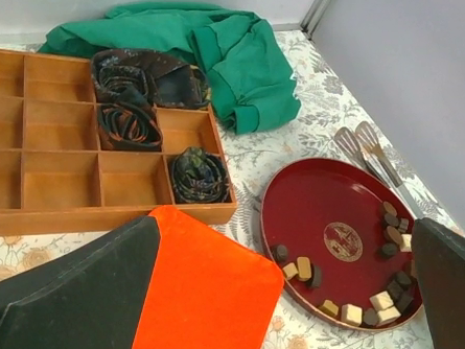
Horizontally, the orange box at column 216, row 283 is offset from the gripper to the left.
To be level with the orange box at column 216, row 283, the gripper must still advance 0.15 m.
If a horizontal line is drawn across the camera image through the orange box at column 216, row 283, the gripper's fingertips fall above it.
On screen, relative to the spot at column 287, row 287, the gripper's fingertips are higher.
